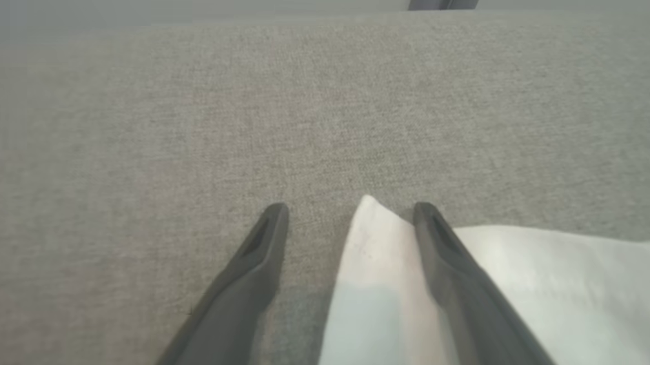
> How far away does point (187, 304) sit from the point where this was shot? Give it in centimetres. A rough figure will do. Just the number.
8
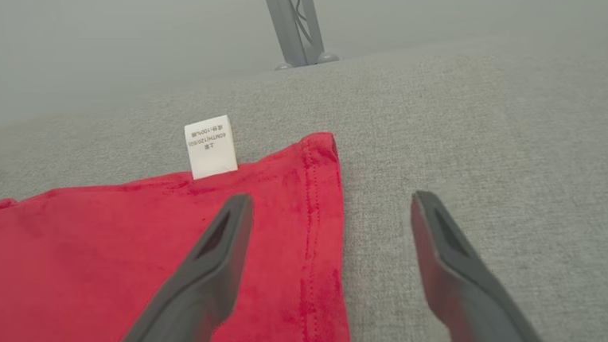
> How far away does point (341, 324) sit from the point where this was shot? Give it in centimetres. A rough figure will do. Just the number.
13
